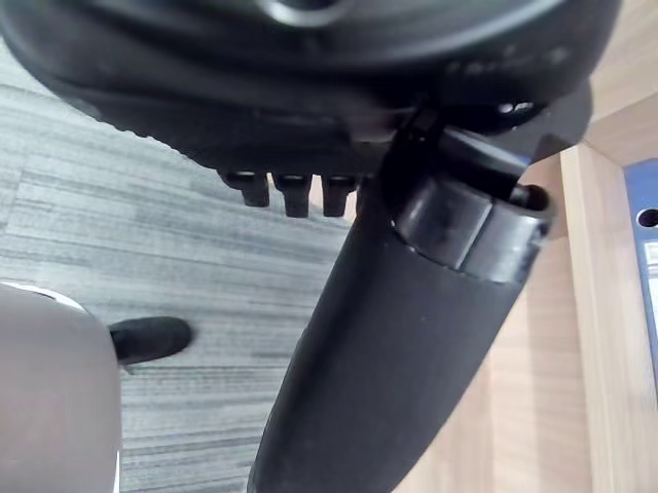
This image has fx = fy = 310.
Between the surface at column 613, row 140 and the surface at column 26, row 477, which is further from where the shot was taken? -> the surface at column 613, row 140
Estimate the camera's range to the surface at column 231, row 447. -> 53.9cm
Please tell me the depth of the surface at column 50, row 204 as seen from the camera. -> 47.8cm
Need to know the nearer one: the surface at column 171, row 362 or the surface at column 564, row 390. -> the surface at column 171, row 362
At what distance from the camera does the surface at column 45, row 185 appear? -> 47.9cm
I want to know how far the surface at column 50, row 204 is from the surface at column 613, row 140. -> 77.5cm
